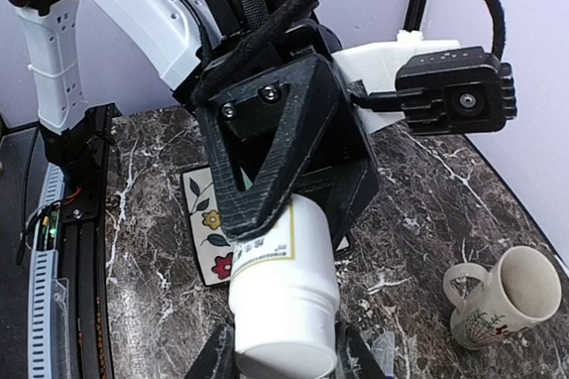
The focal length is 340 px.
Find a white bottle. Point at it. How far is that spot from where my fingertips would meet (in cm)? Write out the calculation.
Where the fingertips would meet: at (284, 339), depth ≈ 9.4 cm
White bottle: at (284, 289), depth ≈ 8.7 cm
Ahead = object depth - fingertip depth = 8.7 - 9.4 = -0.7 cm
Right of the fingertips ≈ 0.0 cm
Down from the fingertips ≈ -1.9 cm
Total distance = √(ahead² + right² + down²) = √((-0.7)² + 0.0² + (-1.9)²) = 2.0 cm
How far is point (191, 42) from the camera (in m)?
0.239
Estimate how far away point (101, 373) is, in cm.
32.2
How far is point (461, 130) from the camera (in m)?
0.142
